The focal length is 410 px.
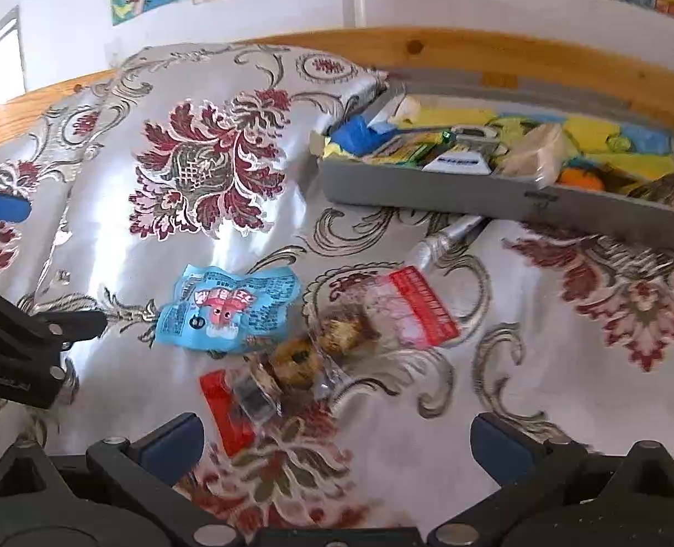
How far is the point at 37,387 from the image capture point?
0.127 meters

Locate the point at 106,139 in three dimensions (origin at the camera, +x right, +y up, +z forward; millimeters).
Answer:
(-206, 126, 316)

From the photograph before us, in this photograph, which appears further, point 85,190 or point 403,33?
point 403,33

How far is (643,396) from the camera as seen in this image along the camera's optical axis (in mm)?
170

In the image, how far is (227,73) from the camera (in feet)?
1.294

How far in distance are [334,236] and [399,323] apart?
0.121m

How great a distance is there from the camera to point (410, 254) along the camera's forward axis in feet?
0.868

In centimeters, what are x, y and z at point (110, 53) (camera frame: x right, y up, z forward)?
(-49.1, 50.1, 71.4)

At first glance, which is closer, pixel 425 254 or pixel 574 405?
pixel 574 405

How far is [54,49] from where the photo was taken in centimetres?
77.1

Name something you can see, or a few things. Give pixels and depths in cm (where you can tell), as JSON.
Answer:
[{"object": "grey tray", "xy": [526, 199], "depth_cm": 25.8}, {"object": "blue snack packet", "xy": [227, 315], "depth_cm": 25.0}, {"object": "clear cookie bag", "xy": [333, 339]}]

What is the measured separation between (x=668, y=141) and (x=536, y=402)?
1.326 ft

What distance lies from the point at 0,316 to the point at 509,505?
0.187 meters

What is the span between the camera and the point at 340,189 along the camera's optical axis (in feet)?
1.055

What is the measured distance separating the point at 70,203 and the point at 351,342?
243 millimetres

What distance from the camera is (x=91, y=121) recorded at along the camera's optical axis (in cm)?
38.0

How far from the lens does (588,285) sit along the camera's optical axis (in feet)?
0.716

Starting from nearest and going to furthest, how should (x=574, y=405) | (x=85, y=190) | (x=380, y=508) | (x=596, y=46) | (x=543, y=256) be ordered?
1. (x=380, y=508)
2. (x=574, y=405)
3. (x=543, y=256)
4. (x=85, y=190)
5. (x=596, y=46)
